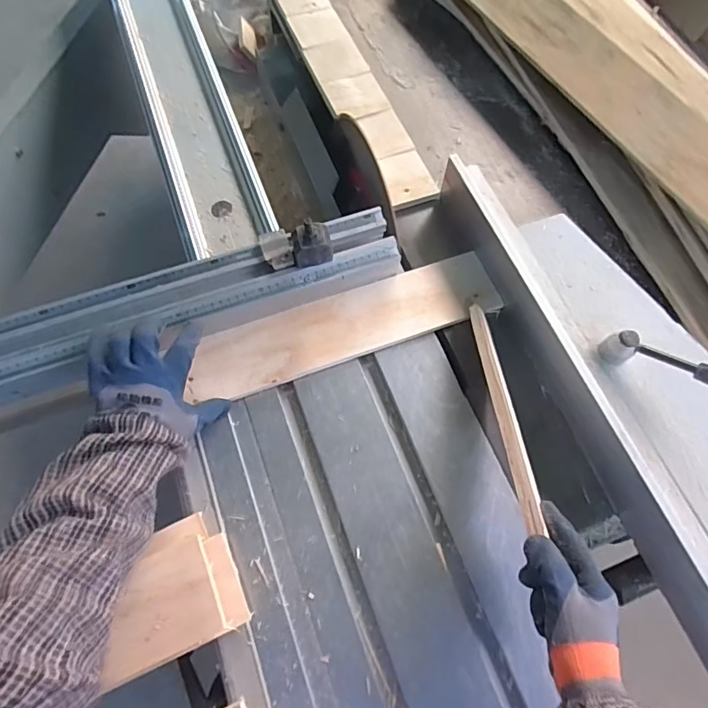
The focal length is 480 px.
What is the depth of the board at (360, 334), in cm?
60.7
